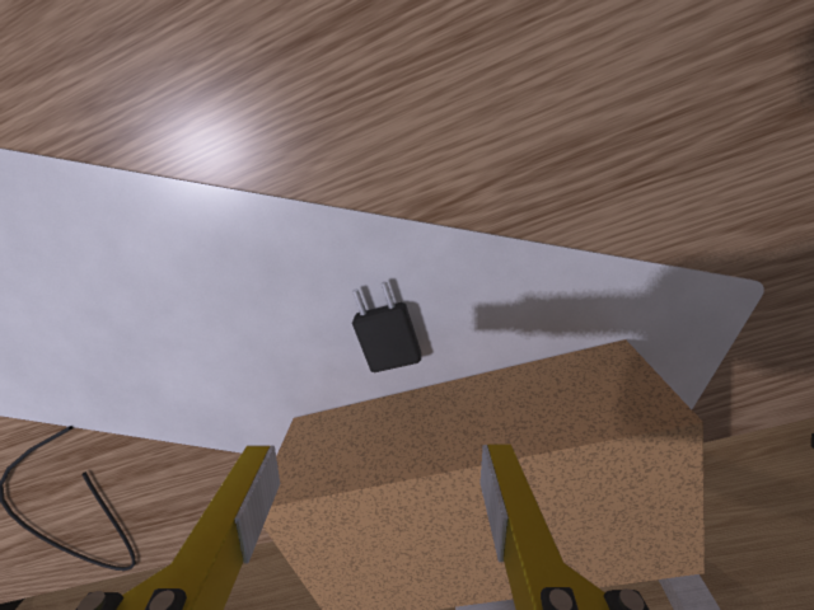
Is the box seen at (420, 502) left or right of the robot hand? Right.
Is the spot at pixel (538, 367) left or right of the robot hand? Right.
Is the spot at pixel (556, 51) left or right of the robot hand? Right.
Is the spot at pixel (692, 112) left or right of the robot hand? Right.
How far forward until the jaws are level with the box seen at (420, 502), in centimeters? Roughly 5.7 cm.
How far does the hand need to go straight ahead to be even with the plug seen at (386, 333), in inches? Roughly 4.6 in.
